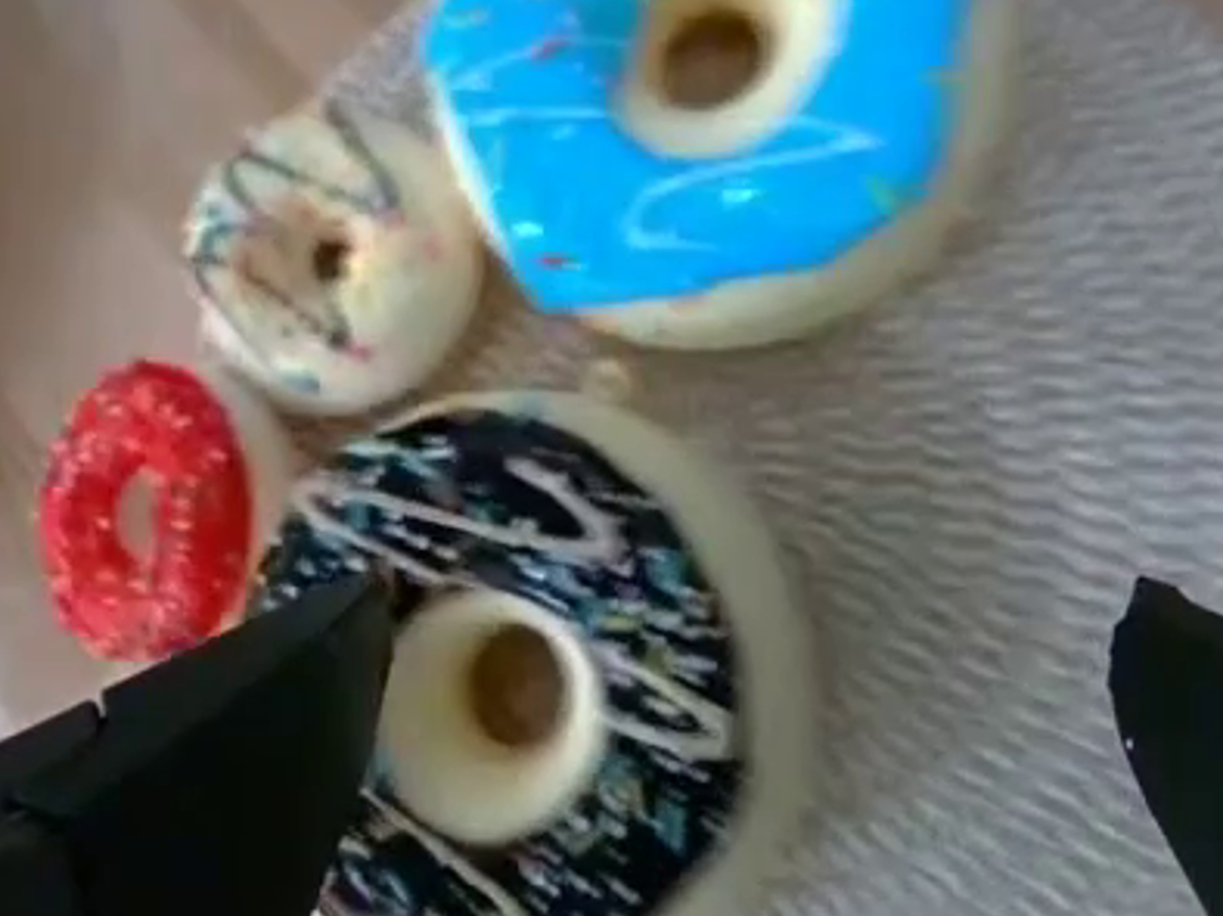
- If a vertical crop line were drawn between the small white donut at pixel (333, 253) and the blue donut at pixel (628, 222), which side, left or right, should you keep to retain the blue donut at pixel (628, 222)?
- right
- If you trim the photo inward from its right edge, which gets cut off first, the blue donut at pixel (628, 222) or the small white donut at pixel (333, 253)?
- the blue donut
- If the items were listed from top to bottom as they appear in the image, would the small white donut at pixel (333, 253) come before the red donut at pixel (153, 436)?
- yes
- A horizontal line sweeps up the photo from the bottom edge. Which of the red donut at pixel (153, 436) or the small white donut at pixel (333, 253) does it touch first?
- the red donut
